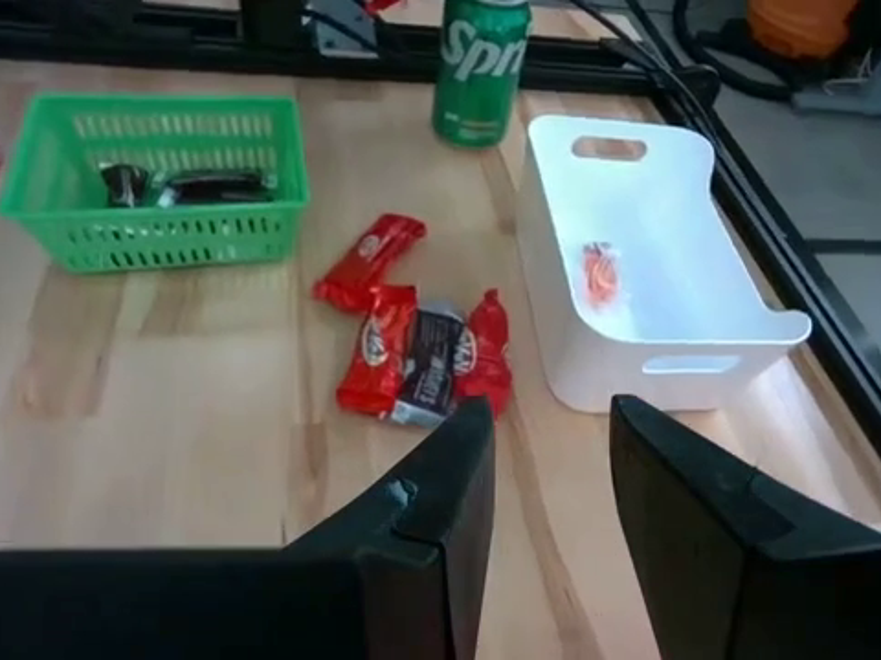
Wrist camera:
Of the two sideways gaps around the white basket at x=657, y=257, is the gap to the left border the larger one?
Yes

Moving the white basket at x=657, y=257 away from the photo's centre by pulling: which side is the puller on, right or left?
Right

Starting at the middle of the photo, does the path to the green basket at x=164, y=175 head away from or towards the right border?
Away from

